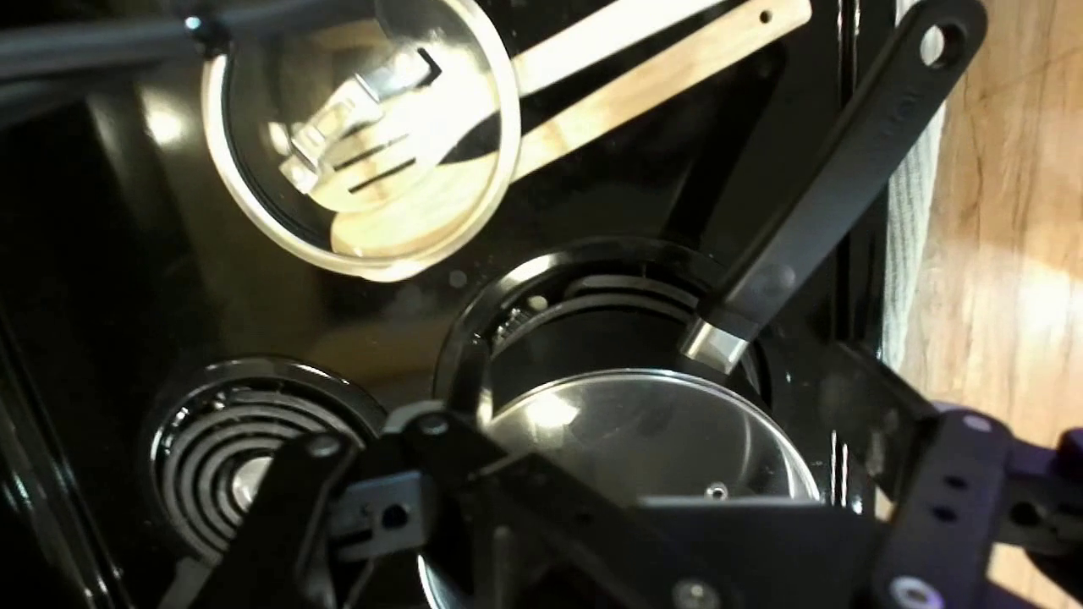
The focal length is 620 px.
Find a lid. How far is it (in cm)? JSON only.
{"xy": [336, 102], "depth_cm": 31.3}
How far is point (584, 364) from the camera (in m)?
0.318
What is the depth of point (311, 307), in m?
0.390
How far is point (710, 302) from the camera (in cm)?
30.7
